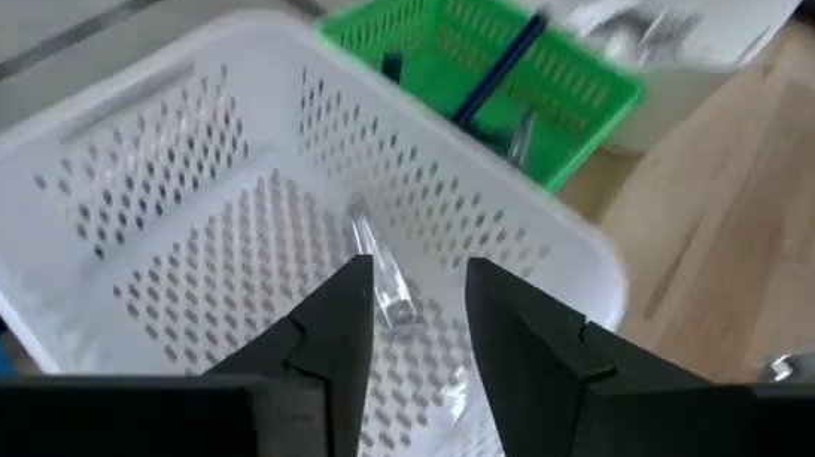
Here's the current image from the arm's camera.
Is the small silvery tube near x=385, y=280 on the gripper's line, within 3 cm? Return a boolean. False
Horizontally speaking, is the white perforated basket near x=166, y=213 right of the tool tip? Return a boolean. False
If we only count the gripper's forward direction, how far is the white perforated basket near x=166, y=213 from the fingertips? Approx. 12.8 cm.
How far forward along the approach axis does the small silvery tube near x=385, y=280 sit relative to the gripper's fingertips? Approx. 11.5 cm.
